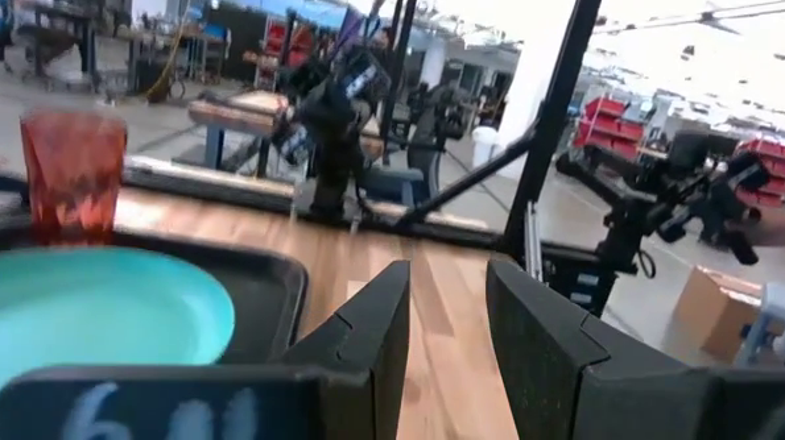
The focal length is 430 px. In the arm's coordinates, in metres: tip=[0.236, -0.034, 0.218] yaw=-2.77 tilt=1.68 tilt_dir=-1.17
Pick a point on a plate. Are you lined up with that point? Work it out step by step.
Plate: at (96, 306)
Where the gripper would land if lowered straight down: below the image
Offset right in the image ≈ -0.276 m
Offset up in the image ≈ 0.265 m
Image right, in the arm's axes = (cos(yaw), sin(yaw)) = (cos(-2.77), sin(-2.77)) = (-0.932, -0.363)
Image up, in the arm's axes = (-sin(yaw), cos(yaw)) = (0.363, -0.932)
Move = offset right × image right + offset up × image up = -0.276 × (-0.932, -0.363) + 0.265 × (0.363, -0.932) = (0.353, -0.147) m
Goal = tip + move = (0.236, -0.034) + (0.353, -0.147) = (0.589, -0.181) m
Length of the move = √(0.353² + (-0.147)²) = 0.382 m
Lined up (within 0.02 m)? 0.382 ≥ 0.02, so no
